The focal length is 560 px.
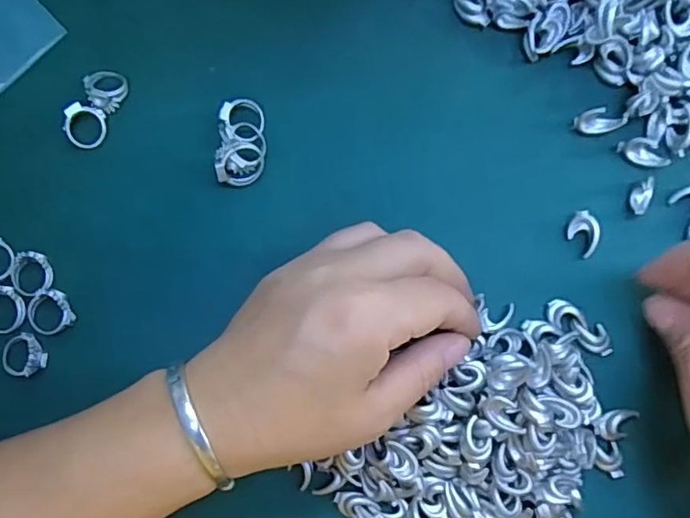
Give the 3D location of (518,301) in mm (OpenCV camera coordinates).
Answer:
(78, 22, 281)

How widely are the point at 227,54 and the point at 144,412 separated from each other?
0.633 ft

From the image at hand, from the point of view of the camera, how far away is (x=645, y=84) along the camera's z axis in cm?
30.0

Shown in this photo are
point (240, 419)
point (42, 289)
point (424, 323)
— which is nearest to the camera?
point (240, 419)

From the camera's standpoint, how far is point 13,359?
0.832 ft

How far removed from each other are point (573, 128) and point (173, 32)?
204 millimetres

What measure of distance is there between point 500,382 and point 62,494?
182 mm

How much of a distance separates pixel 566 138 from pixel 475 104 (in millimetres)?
45

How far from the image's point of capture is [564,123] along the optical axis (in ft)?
0.984

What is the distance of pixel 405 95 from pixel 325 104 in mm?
39

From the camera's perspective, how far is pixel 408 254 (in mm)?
230

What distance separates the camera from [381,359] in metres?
0.206

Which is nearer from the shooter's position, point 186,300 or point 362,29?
point 186,300

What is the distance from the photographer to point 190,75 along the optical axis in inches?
11.70

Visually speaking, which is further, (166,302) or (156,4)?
(156,4)

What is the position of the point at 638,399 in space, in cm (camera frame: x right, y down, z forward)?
(12.7, 6.5, 26.9)

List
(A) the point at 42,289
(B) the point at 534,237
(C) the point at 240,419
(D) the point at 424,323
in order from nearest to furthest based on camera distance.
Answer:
(C) the point at 240,419
(D) the point at 424,323
(A) the point at 42,289
(B) the point at 534,237

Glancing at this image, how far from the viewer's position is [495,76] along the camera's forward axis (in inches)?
12.01

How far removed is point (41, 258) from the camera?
26.3cm

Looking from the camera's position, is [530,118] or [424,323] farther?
[530,118]

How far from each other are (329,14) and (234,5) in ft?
0.163

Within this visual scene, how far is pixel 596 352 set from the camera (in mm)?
272

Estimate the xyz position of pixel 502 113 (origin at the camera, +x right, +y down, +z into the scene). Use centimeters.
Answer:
(7.2, -6.7, 30.0)
